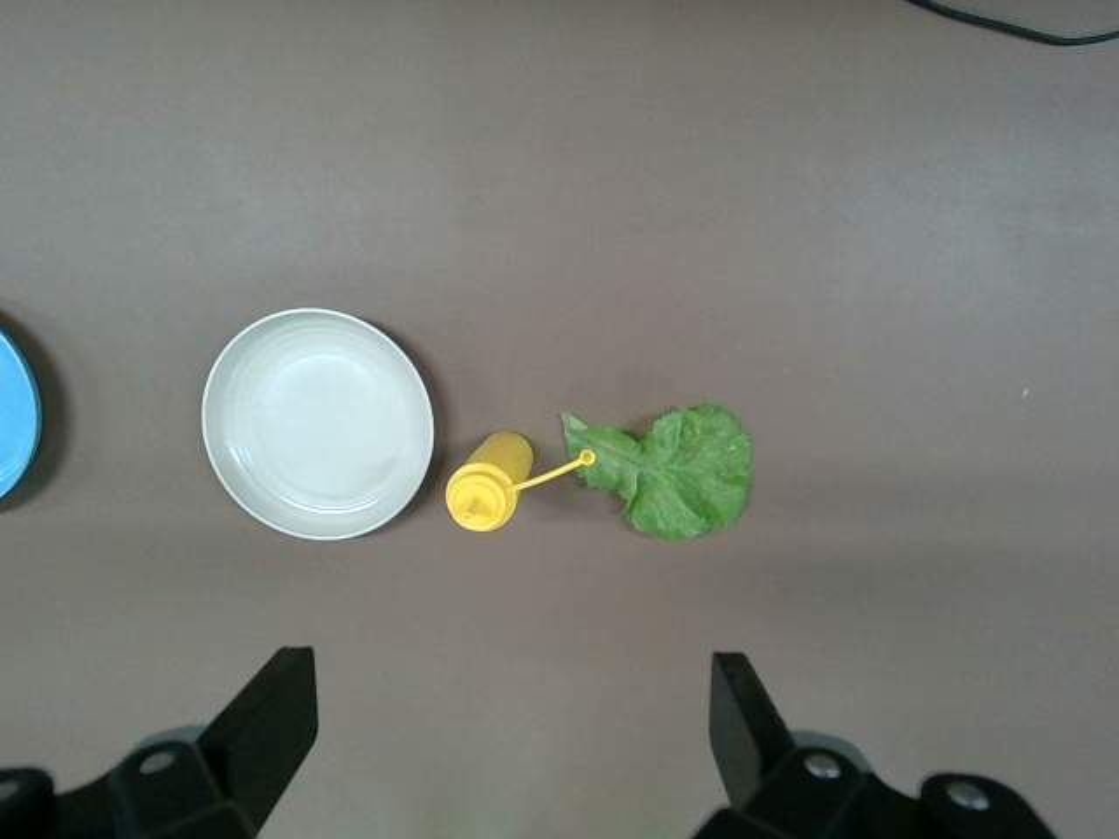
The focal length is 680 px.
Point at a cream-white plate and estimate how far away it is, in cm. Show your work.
Pixel: (317, 406)
Endpoints: (203, 424), (432, 424)
Apparent size = 432 - 203 = 229 px
True size ≈ 19.5 cm
Depth = focal length × true size / apparent size = 680 × 19.5 / 229 = 57.9 cm
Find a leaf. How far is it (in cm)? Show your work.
Pixel: (682, 479)
Endpoints: (585, 479), (749, 468)
Apparent size = √((749 - 585)² + (479 - 468)²) = 164 px
True size ≈ 14.1 cm
Depth = focal length × true size / apparent size = 680 × 14.1 / 164 = 58.5 cm
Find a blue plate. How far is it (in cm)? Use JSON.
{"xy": [21, 411], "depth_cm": 57.7}
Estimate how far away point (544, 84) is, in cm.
53.9
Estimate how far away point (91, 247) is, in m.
0.572
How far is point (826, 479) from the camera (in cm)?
58.6
